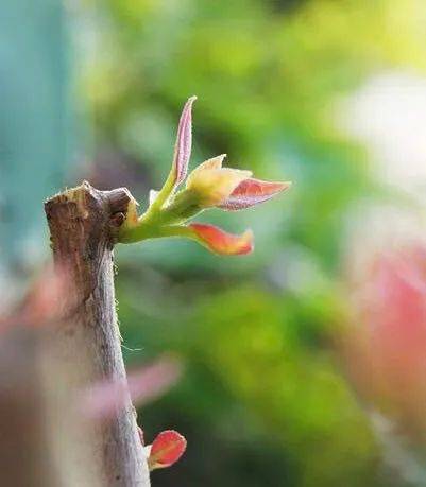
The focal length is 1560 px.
**Question:** how long the young leaf near (183, 143) in real life
**Answer:** 0.015 meters or so.

**Question:** How far do you reckon the young leaf near (183, 143) is from the red leaf on blurred branch near (166, 449)?
**Answer:** approx 0.052 meters

**Question:** Width across the pink leaf tip near (253, 193), please.
**Answer:** It's about 0.004 meters across.

